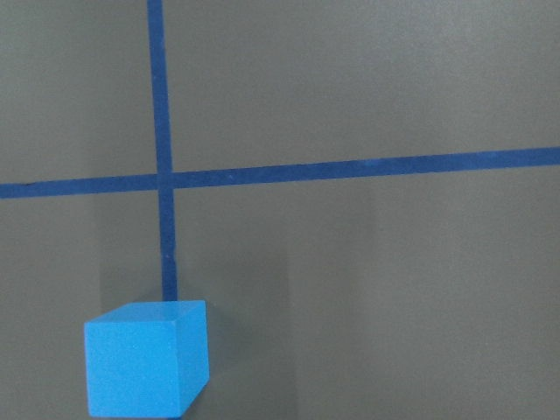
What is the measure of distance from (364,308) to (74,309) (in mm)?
186

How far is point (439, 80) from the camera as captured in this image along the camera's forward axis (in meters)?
0.23

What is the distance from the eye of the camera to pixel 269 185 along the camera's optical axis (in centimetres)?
24.6

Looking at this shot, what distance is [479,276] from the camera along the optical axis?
23.0 cm

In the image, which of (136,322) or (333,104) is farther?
(333,104)

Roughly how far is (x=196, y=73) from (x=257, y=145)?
60mm

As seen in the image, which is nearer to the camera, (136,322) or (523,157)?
(136,322)

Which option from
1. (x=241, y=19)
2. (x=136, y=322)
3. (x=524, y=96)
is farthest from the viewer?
(x=241, y=19)

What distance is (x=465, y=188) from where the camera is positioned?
0.23 meters

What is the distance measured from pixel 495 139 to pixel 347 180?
0.09m

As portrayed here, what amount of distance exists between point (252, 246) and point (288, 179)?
1.82 inches

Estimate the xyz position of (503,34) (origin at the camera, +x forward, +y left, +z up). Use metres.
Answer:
(0.228, -0.127, 0.099)

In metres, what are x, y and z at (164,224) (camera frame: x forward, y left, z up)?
(0.255, 0.073, -0.010)

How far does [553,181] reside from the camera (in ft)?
0.74

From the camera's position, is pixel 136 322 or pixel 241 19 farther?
pixel 241 19

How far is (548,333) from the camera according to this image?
226mm

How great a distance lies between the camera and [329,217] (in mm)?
241

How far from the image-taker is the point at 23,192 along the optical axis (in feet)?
0.88

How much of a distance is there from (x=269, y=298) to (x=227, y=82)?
13.5 cm

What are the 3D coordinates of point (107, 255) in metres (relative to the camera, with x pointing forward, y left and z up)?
(0.260, 0.111, -0.031)

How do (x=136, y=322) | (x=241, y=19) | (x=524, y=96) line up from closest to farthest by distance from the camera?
1. (x=136, y=322)
2. (x=524, y=96)
3. (x=241, y=19)

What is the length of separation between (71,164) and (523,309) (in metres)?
0.29

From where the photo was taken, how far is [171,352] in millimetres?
202
